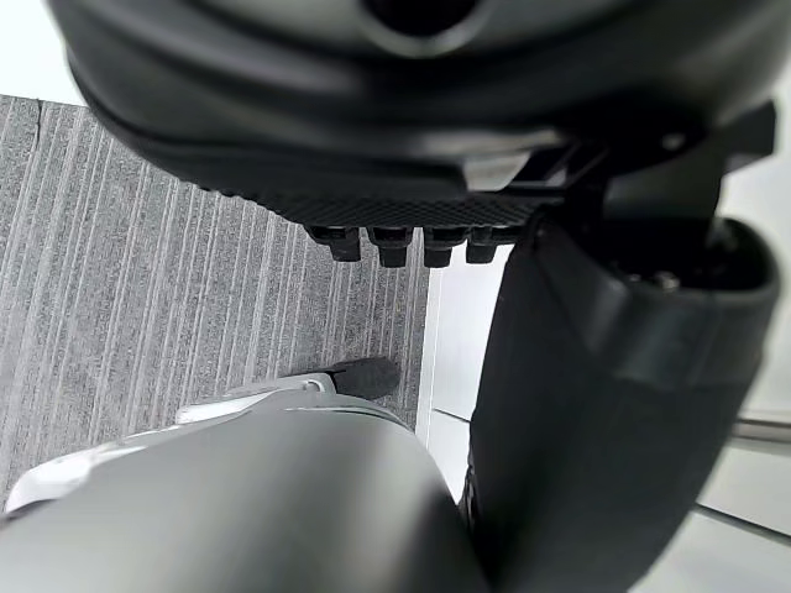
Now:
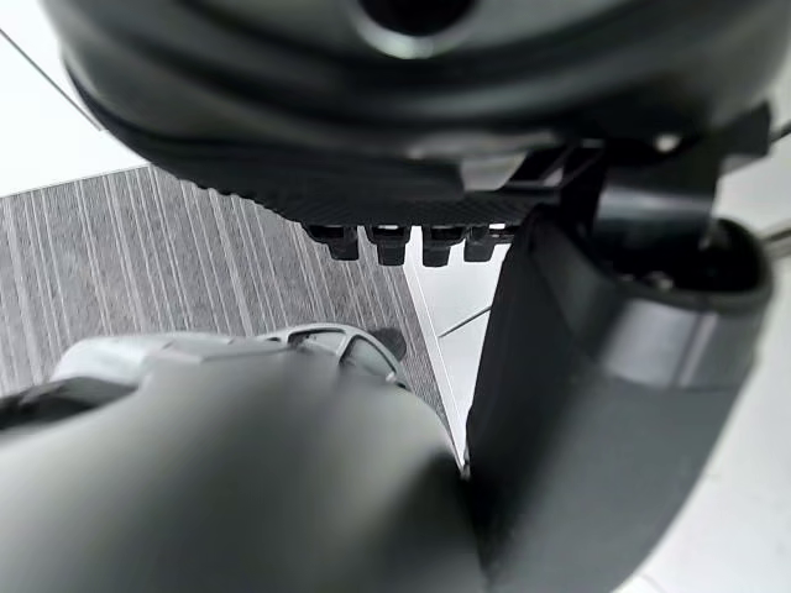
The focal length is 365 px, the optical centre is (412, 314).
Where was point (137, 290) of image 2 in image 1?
[168, 246]
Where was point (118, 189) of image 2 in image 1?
hidden
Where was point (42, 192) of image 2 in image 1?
hidden
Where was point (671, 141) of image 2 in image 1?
moved
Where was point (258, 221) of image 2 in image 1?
hidden
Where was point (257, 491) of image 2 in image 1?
out of view
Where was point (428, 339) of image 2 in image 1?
[421, 397]
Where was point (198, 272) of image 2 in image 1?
[232, 250]
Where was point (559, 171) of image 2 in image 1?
on the gripper
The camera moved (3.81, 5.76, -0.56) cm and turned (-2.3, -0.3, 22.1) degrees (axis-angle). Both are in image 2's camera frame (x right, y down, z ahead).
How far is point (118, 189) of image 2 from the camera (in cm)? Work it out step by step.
In image 1: hidden, so can't triangulate
Depth by eye ~ 59.0 cm
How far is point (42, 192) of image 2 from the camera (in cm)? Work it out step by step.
In image 1: hidden, so can't triangulate
Depth by eye ~ 56.6 cm
